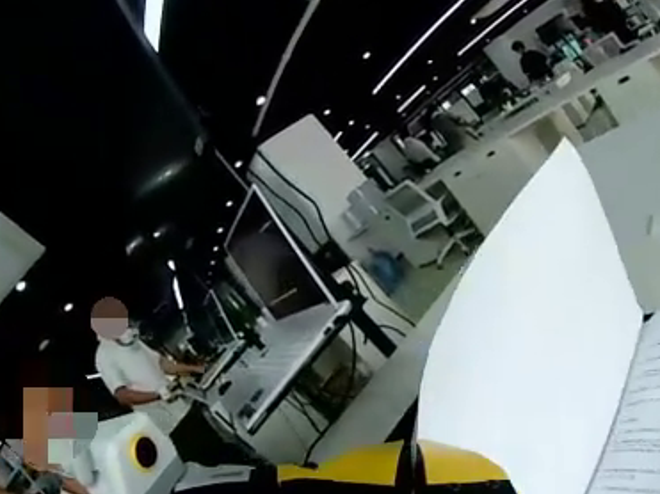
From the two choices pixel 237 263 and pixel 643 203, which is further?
pixel 237 263

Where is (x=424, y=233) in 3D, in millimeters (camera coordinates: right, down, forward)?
(888, -132, 3479)

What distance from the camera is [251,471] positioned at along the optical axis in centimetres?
24.9

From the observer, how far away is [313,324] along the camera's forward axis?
0.623 meters

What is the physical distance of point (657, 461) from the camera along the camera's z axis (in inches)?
5.14

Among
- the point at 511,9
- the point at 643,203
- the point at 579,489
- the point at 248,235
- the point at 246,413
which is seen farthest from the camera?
the point at 511,9

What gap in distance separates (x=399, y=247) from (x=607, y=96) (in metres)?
2.571

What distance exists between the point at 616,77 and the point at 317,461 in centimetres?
234.5

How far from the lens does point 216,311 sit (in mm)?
1549

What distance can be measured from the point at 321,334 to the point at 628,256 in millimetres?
445

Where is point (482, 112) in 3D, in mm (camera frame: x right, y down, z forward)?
(2134, -2016, 4911)

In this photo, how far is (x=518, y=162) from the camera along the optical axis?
2.296 meters

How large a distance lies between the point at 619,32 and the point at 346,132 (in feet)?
13.592

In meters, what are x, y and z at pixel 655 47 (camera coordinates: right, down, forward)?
(1.856, -1.326, 1.391)

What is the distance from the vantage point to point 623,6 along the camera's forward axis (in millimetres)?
2667

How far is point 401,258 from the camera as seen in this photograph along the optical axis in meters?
4.087

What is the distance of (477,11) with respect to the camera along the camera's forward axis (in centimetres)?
466.2

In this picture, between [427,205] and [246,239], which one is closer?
[246,239]

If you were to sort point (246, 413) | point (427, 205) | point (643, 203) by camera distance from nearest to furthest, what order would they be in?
1. point (643, 203)
2. point (246, 413)
3. point (427, 205)

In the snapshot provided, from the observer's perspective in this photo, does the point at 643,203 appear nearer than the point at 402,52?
Yes

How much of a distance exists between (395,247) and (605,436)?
12.405 feet

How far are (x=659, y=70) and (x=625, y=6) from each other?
2.565 meters

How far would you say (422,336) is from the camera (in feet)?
2.026
